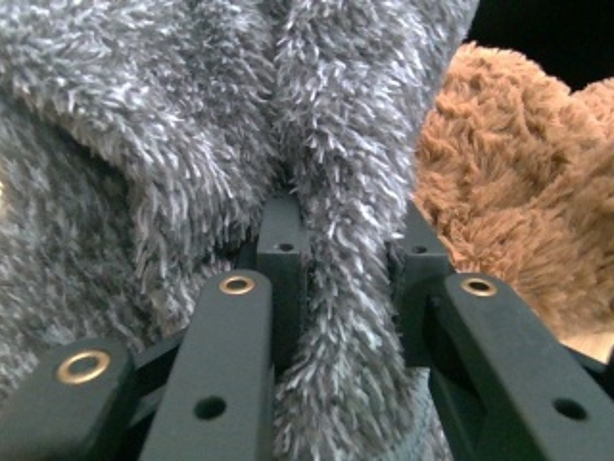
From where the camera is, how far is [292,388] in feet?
0.26

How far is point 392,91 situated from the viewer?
3.69 inches

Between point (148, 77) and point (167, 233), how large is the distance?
3.6 cm

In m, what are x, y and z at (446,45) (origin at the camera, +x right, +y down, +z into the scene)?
(0.035, -0.047, 0.105)

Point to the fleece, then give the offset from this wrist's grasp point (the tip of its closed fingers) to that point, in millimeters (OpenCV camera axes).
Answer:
[325,193], offset (-1, -3, -20)

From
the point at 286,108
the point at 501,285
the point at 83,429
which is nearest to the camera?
the point at 83,429

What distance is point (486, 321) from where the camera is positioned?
6.3cm

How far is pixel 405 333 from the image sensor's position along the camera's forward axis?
0.08 m

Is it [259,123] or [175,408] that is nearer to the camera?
[175,408]

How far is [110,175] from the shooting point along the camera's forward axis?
100mm

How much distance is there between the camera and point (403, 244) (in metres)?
0.08

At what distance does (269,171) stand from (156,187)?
0.03 metres

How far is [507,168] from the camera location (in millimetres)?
150

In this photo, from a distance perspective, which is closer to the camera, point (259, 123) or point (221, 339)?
point (221, 339)

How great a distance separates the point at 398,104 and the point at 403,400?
63 mm

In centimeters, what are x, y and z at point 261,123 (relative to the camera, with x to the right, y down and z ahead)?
(-1.1, -2.5, 9.9)

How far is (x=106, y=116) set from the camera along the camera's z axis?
8.7 cm
